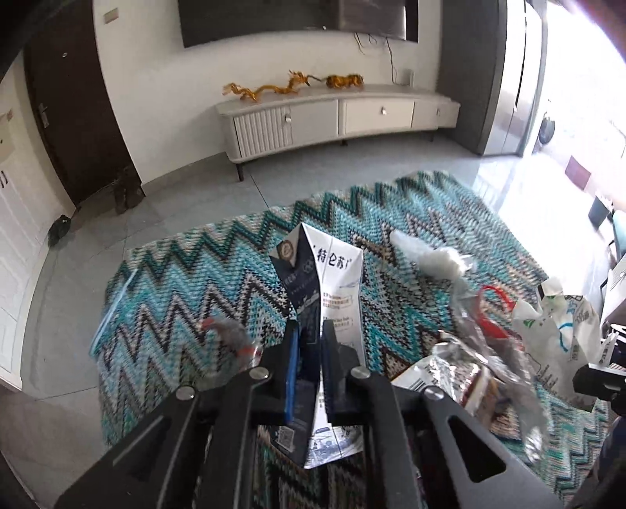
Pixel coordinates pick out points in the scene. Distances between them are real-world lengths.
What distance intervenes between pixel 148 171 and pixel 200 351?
1499 mm

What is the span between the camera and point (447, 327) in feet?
0.669

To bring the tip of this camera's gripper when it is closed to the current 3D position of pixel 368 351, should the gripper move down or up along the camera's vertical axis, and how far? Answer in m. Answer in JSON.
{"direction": "down", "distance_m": 0.043}

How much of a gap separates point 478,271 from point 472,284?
0.084ft

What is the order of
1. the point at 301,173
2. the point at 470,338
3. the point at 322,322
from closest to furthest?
1. the point at 322,322
2. the point at 470,338
3. the point at 301,173

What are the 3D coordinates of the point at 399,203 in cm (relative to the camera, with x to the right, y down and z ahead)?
(12.7, -8.5, 31.7)

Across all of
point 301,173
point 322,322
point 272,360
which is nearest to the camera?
point 272,360

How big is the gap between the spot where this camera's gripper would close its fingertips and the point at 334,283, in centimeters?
2.8

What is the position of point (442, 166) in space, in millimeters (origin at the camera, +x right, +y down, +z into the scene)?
(883, -650, 1335)

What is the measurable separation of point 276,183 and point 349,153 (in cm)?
54.9

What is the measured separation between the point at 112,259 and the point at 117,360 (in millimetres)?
1123

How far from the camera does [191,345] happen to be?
20.2cm

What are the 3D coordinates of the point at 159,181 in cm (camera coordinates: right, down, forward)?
(-96.6, -52.8, 125.3)

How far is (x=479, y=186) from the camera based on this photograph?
3.953 ft

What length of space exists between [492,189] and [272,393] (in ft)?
5.761

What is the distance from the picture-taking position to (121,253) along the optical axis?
37.88 inches

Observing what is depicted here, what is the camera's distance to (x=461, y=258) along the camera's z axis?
0.730ft

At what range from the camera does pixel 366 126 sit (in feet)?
4.269

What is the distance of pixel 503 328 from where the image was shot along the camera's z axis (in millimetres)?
193

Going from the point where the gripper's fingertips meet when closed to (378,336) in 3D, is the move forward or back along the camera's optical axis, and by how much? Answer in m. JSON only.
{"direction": "forward", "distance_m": 0.075}

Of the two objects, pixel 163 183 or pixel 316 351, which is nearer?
pixel 316 351

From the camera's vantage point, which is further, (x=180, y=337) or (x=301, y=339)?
(x=180, y=337)

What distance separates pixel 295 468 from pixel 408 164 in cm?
155.6

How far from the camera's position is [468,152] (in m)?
1.543

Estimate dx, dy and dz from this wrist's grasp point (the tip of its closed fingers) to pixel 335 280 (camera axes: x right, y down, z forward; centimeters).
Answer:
(1.5, -2.6, 0.4)

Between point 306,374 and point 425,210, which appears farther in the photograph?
point 425,210

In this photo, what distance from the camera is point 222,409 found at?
6.0 centimetres
